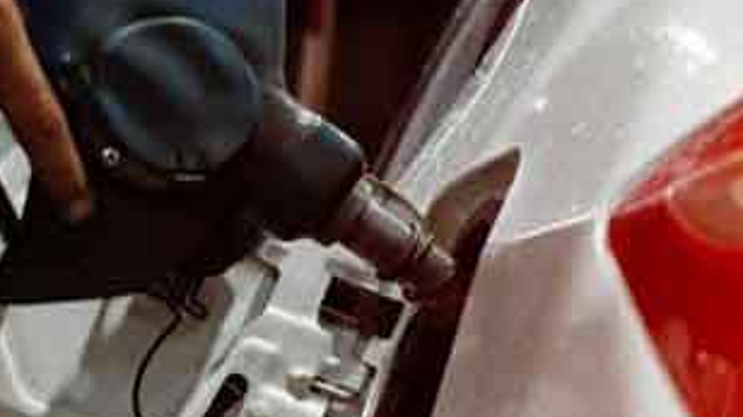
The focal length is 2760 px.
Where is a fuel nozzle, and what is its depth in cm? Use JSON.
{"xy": [338, 198], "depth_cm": 98.3}
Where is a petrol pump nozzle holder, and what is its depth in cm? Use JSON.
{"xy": [138, 145], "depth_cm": 96.6}
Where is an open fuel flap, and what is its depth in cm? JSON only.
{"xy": [158, 360], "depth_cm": 106.1}
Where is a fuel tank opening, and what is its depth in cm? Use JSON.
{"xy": [404, 389], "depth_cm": 104.8}
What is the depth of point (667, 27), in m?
0.889
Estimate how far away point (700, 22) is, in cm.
88.0
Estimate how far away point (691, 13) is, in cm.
88.6
